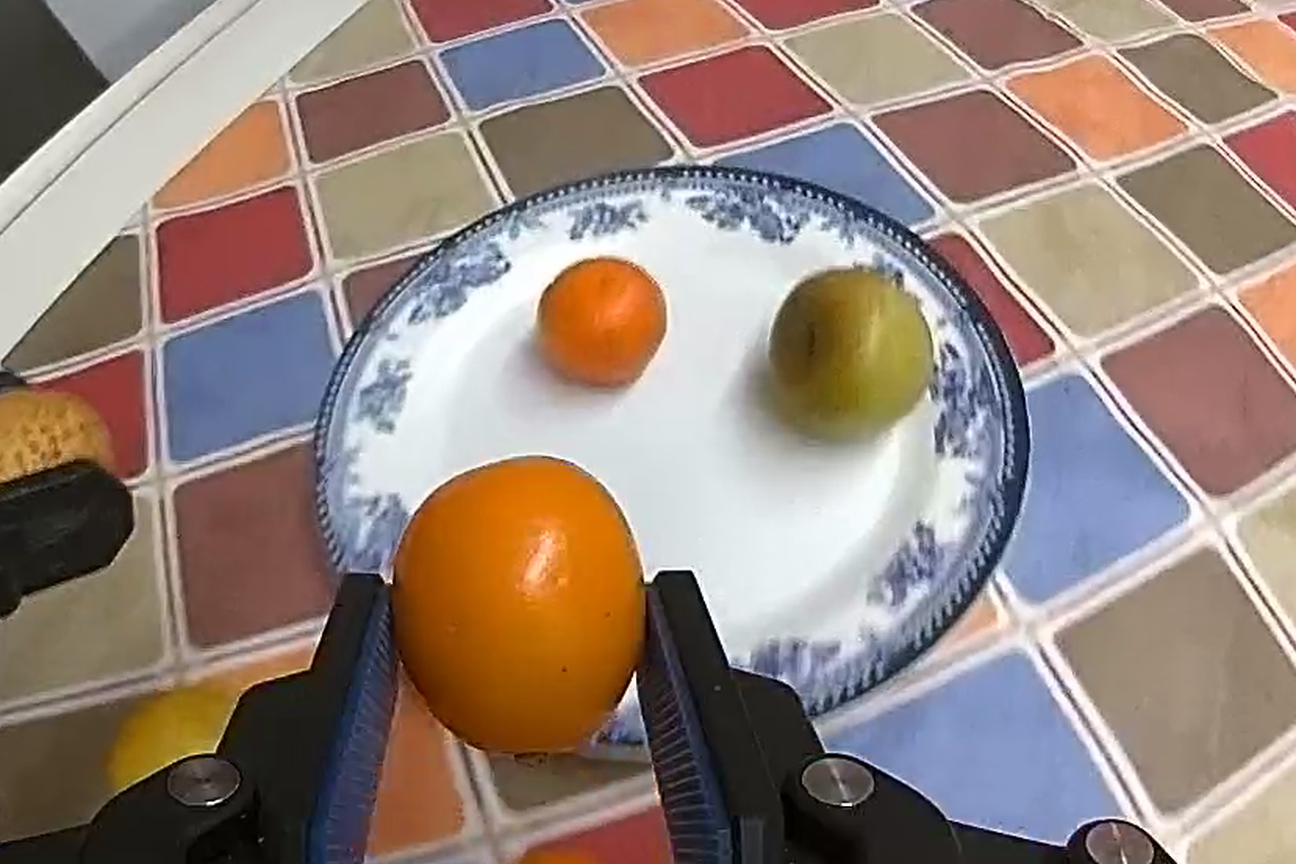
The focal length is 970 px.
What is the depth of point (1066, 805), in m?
0.19
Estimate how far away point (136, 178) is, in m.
0.45
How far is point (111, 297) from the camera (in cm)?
38.6
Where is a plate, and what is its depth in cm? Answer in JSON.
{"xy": [980, 486], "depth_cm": 24.6}
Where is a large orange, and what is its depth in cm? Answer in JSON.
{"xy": [519, 603], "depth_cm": 10.5}
